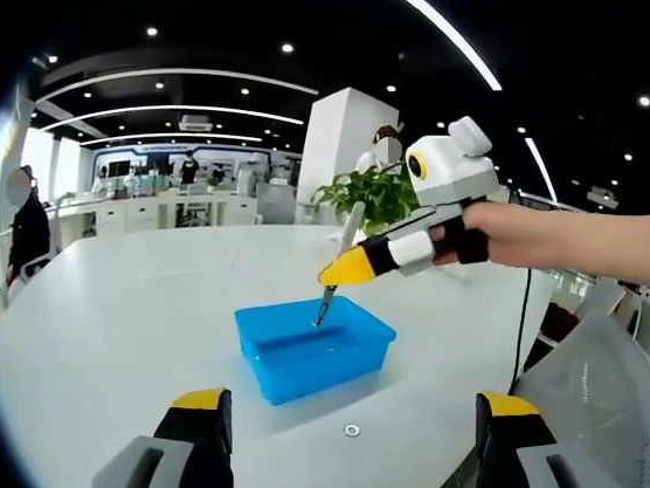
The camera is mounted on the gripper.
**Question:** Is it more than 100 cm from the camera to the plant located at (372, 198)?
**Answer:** No.

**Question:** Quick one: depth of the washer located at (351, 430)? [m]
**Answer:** About 0.184 m.

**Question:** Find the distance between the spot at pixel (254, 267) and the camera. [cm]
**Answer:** About 59.5 cm.

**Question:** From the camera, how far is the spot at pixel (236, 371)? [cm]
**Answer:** About 24.7 cm.

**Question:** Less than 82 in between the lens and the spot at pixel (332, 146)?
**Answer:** No.

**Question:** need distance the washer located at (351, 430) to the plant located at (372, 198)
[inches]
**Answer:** About 24.7 in, straight-line.

